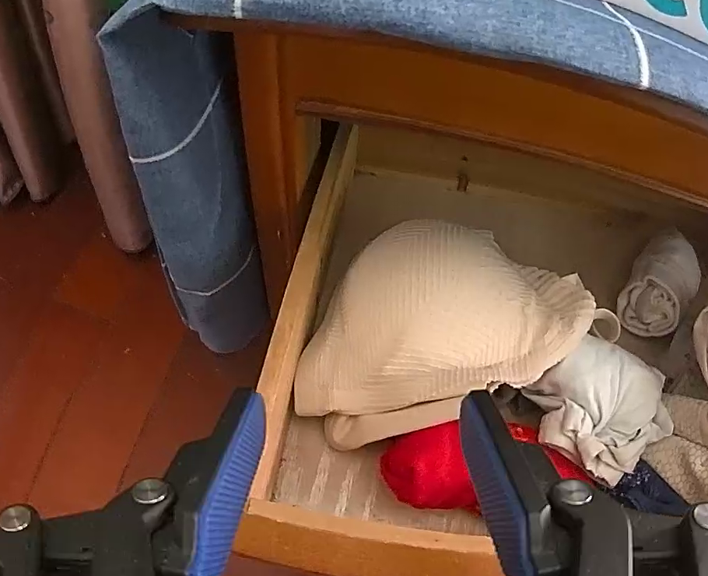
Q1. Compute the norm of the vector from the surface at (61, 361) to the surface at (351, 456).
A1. around 0.459 m

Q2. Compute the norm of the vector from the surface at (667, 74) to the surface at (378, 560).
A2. around 0.175 m

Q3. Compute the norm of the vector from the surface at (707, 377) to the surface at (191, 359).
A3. around 0.519 m

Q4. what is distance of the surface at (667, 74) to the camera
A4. around 0.115 m

